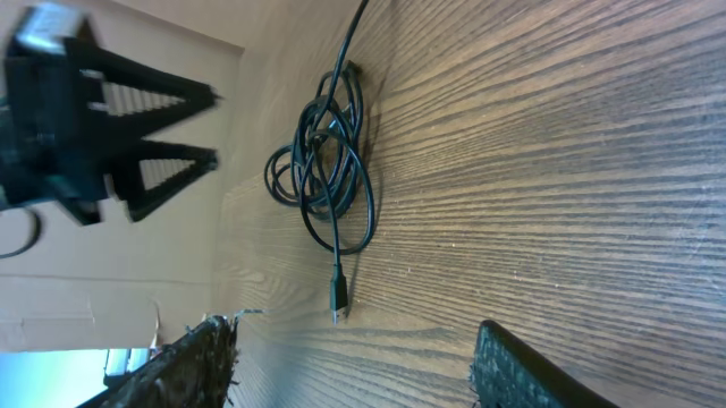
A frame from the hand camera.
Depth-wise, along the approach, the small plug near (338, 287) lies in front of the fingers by 7 inches.
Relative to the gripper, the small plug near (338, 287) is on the left.
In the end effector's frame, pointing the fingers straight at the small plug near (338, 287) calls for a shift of 1 inch to the left and 5 inches down.
